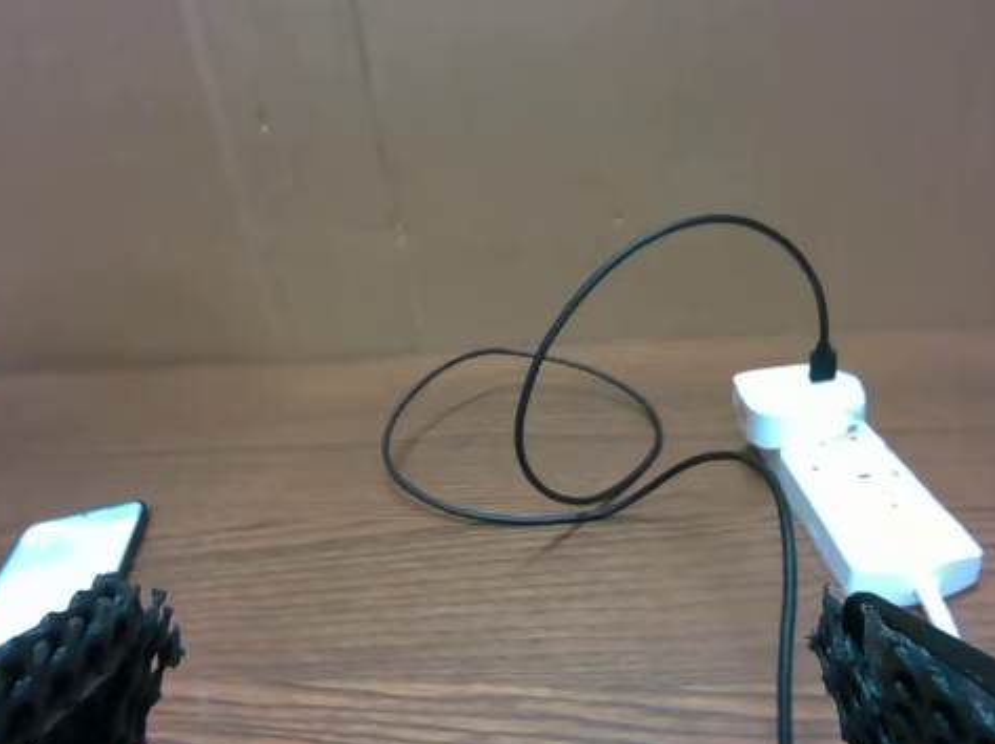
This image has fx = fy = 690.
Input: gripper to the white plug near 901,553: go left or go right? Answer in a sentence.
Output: The lateral correction needed for the white plug near 901,553 is to the right.
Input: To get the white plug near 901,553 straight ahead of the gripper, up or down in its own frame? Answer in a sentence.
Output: For pointing at the white plug near 901,553, the required vertical shift in the gripper's frame is down.
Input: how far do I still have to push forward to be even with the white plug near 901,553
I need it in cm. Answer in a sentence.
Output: Counting only the direction the gripper points, the white plug near 901,553 is ahead of the jaw tips by 18.3 cm.
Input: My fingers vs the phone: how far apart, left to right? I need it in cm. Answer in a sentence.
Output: Measured left/right from the fingertips, the phone sits 26.5 cm left.
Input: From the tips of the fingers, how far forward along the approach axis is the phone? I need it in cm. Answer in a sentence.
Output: Along where the gripper points, the separation between its tips and the phone is 25.9 cm.
